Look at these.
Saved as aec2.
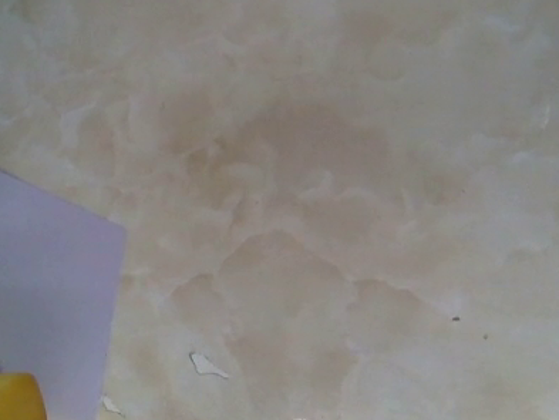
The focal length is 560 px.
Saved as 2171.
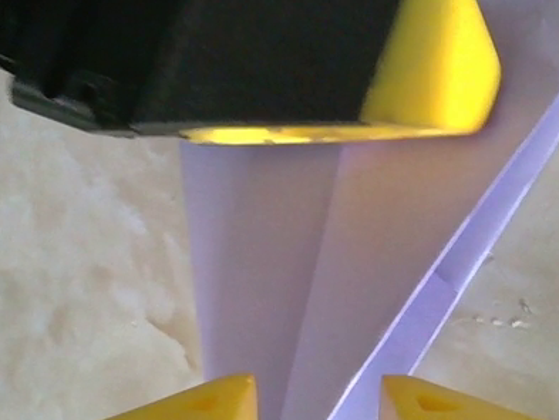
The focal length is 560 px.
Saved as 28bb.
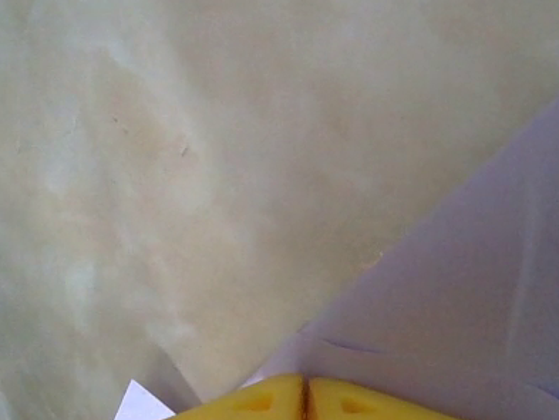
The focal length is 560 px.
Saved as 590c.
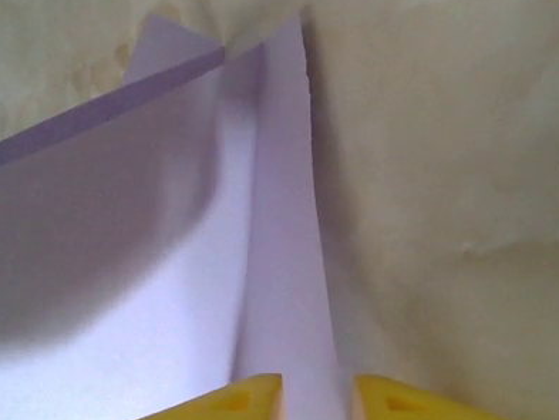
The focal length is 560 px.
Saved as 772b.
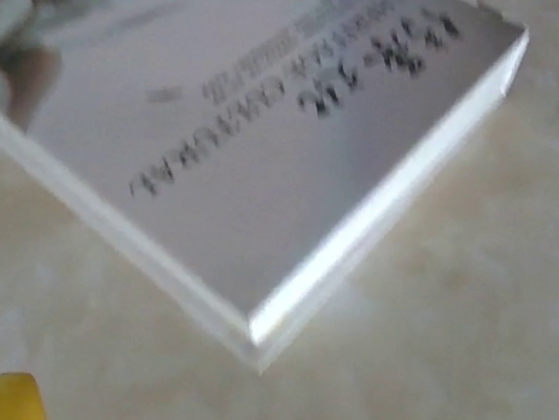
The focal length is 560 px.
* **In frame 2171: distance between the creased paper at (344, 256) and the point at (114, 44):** 7 cm.
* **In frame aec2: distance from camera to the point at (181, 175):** 19 cm.
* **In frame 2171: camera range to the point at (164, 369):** 17 cm.
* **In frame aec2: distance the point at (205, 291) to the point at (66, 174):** 8 cm.
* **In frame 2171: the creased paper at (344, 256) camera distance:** 14 cm.
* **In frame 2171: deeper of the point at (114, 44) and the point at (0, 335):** The point at (0, 335).
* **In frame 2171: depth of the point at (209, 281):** 17 cm.
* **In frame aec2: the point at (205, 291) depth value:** 19 cm.
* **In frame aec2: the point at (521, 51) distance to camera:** 13 cm.
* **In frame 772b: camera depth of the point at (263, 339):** 19 cm.
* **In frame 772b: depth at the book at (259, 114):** 20 cm.
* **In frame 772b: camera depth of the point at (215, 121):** 19 cm.
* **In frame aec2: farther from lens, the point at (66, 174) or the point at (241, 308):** The point at (66, 174).
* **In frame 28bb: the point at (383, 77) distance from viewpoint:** 7 cm.
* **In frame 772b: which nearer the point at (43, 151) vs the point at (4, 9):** The point at (43, 151).
